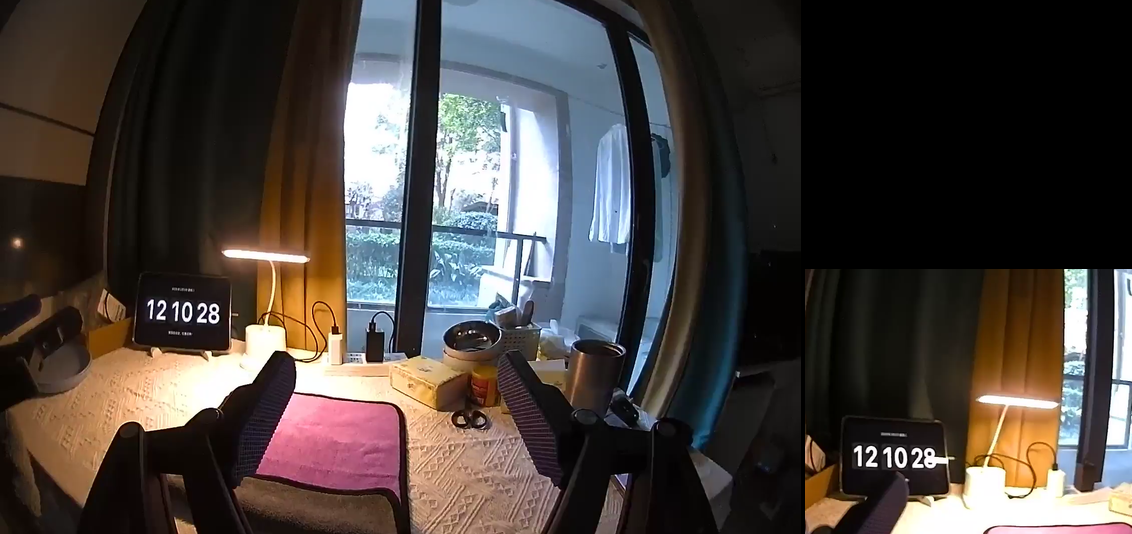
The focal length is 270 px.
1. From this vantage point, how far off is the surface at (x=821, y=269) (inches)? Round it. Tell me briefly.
It's roughly 22 in from the lens.
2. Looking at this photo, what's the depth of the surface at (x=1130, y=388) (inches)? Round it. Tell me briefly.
I'd estimate 89 in.
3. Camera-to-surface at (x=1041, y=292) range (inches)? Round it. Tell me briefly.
23 in, roughly.
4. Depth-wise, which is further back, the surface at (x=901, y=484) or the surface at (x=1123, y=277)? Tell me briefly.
Looks like the surface at (x=1123, y=277).
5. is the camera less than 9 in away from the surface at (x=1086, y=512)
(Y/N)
N
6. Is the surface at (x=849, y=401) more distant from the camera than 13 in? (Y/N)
Y
